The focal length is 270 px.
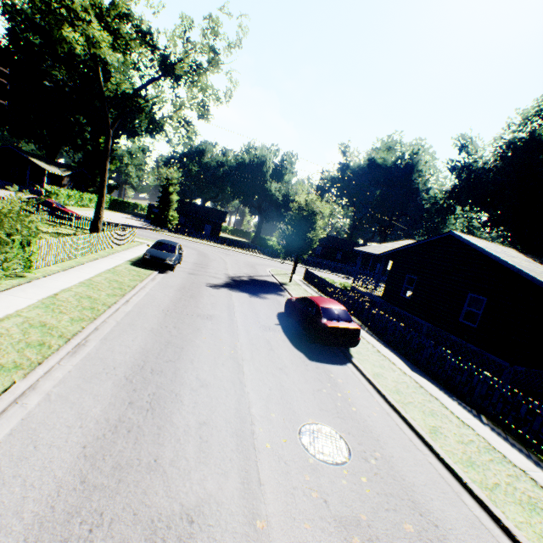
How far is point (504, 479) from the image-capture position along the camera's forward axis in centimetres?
595

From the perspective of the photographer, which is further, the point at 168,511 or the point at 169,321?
the point at 169,321

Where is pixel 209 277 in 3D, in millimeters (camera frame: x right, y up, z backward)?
(-4260, -377, -18547)

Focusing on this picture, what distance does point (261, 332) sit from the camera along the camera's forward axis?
11086 millimetres

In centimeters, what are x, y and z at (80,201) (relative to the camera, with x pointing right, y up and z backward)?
(-3204, 1172, -4547)

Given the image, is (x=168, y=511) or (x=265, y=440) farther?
(x=265, y=440)

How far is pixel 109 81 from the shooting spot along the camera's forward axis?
50625mm

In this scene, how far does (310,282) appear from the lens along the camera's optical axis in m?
26.1

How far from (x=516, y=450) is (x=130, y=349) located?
35.1 ft

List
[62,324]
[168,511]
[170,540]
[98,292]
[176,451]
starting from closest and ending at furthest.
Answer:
[170,540] → [168,511] → [176,451] → [62,324] → [98,292]

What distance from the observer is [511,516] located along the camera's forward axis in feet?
16.5

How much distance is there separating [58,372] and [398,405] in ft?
28.7

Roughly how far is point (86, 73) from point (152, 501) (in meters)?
67.0

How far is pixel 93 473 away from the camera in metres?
3.97

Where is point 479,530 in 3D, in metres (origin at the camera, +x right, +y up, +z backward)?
(3.60, -4.48, -4.69)

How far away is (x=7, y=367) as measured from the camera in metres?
5.43

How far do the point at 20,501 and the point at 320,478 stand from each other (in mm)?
4368

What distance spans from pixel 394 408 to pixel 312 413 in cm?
284

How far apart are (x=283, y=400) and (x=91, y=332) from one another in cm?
571

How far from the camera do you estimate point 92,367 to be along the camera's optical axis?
627 cm

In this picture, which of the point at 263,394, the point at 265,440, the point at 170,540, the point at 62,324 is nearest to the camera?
the point at 170,540

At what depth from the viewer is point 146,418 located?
5199 mm

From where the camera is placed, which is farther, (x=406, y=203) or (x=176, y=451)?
(x=406, y=203)
